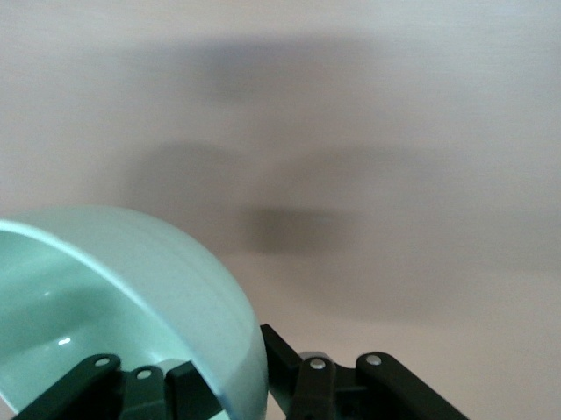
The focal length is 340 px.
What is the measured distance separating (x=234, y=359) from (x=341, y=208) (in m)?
0.147

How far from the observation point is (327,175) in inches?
8.59

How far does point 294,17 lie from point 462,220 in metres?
0.157

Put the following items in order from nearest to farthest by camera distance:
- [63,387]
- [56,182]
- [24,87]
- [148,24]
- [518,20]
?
[63,387] < [518,20] < [148,24] < [24,87] < [56,182]

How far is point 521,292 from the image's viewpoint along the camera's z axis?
0.226m

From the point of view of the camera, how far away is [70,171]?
260mm

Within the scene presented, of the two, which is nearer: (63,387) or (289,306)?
(63,387)

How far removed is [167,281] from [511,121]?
0.193 meters

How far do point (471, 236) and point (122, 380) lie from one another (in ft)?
0.682

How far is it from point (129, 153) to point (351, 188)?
0.515 ft

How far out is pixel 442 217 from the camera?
215 millimetres

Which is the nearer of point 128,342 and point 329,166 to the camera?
point 128,342

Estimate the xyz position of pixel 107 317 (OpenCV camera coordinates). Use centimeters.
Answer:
(-8.4, 5.3, 16.5)

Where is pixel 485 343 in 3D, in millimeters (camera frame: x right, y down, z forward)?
(153, 100, 251)

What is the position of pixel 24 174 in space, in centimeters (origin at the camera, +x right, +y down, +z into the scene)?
(-20.5, -2.9, 27.1)

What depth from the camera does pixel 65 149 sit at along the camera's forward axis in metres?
0.252

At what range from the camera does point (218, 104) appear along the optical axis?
0.212m

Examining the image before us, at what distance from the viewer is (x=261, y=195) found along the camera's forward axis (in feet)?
0.769

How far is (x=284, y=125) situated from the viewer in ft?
0.688

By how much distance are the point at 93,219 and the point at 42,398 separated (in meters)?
0.049

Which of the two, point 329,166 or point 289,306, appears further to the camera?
point 289,306

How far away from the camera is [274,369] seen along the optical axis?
117mm

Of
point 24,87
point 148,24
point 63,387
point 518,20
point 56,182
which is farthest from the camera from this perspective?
point 56,182
